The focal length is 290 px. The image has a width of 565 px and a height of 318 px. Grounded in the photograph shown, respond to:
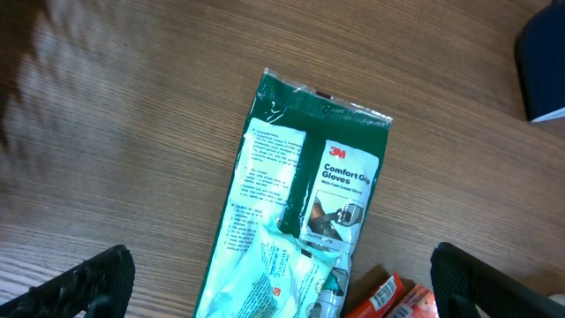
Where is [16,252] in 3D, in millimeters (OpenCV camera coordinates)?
(-208, 72, 220)

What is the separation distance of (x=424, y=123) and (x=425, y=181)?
6.0 cm

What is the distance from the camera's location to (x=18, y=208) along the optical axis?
22.3 centimetres

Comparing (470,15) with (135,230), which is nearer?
(135,230)

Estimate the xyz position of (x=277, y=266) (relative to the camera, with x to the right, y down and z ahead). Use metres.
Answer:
(-0.005, 0.078, 0.210)

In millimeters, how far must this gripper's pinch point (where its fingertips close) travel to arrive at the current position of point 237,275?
151

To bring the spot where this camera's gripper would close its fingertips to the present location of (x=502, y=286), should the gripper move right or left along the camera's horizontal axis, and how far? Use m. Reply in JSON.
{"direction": "right", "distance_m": 0.054}

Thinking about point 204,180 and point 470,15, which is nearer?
point 204,180

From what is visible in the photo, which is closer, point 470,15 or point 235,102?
point 235,102

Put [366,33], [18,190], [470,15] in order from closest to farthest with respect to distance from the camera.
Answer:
[18,190] → [366,33] → [470,15]

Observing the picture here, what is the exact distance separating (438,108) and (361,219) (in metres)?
0.15

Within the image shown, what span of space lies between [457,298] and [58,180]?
276 mm

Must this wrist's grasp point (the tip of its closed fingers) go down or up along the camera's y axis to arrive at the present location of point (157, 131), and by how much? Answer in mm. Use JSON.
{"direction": "up", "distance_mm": 58}

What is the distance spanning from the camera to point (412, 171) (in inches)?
11.43

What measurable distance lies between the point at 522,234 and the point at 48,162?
1.527 ft

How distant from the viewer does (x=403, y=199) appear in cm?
28.6

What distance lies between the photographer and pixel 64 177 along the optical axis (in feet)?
0.76

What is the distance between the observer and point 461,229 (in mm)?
297

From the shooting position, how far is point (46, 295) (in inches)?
2.45

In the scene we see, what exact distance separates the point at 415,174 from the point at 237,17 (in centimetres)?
23.2

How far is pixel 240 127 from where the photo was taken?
0.852 ft

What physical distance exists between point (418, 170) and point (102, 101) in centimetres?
30.1

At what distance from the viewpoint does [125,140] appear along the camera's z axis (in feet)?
0.79

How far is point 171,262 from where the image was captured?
241 millimetres

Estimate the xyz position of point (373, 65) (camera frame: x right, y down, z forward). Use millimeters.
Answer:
(91, -95, 290)

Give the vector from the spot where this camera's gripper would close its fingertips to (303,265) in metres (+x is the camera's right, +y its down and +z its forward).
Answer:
(0.015, 0.046, 0.121)

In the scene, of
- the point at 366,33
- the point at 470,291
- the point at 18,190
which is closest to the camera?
the point at 470,291
